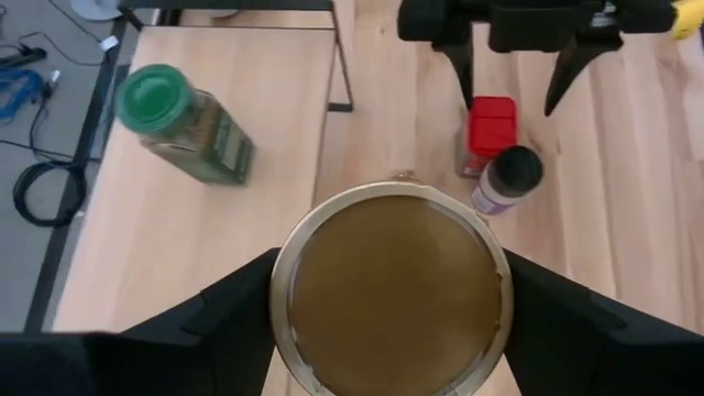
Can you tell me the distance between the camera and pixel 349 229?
0.085 meters

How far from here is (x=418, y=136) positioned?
0.455 meters

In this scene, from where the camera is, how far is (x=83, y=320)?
11.04 inches

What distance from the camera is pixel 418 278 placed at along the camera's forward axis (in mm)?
85

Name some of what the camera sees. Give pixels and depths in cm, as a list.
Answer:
- tan-lidded jar (391,288): 8.5 cm

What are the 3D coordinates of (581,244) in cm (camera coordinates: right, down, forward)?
(25.9, 5.0, 40.3)

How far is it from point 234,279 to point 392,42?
0.486 m

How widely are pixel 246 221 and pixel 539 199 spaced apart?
0.334 metres

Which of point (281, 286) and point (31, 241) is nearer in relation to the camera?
point (281, 286)

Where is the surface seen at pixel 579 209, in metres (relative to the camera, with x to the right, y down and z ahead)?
(0.263, 0.010, 0.413)

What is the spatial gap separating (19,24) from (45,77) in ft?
1.152

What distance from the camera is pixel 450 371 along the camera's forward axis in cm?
8.4

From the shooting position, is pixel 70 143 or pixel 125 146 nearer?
pixel 125 146

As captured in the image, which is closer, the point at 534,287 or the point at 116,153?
the point at 534,287

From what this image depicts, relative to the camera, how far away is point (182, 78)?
20.4 cm

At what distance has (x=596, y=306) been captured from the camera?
65 millimetres

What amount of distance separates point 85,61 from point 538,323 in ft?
6.764

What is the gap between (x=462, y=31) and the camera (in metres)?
0.275
